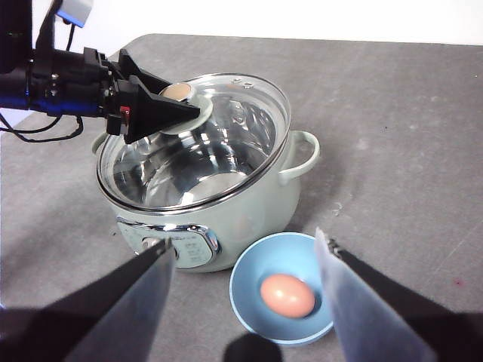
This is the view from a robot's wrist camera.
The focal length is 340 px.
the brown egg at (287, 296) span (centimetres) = 6
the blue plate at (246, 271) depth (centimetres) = 38
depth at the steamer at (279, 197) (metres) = 0.39
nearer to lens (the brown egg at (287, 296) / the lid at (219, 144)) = brown egg
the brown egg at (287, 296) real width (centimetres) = 4
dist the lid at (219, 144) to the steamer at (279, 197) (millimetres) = 171
